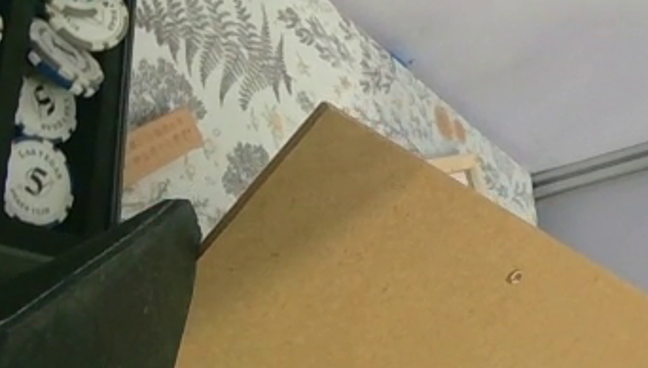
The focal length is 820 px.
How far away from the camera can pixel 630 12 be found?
2.415 ft

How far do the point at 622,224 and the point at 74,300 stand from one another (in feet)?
3.27

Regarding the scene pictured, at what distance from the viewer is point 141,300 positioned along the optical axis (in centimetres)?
12.5

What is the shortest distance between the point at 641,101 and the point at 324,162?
0.83 metres

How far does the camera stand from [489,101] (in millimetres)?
888

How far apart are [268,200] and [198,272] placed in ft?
0.06

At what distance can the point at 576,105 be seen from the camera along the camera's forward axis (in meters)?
0.91

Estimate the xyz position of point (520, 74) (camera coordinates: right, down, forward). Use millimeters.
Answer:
(209, -115, 837)

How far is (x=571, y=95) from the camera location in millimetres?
881

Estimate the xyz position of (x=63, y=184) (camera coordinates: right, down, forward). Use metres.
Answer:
(-0.108, -0.001, 0.367)

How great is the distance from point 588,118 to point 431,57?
251 millimetres

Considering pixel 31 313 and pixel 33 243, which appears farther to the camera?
pixel 33 243

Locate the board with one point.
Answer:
[406,365]

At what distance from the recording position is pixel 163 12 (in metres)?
0.52

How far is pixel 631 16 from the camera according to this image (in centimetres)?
74.0

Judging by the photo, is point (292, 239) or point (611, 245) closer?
point (292, 239)

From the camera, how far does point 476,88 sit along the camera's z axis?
86.4 centimetres

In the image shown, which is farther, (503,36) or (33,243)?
(503,36)
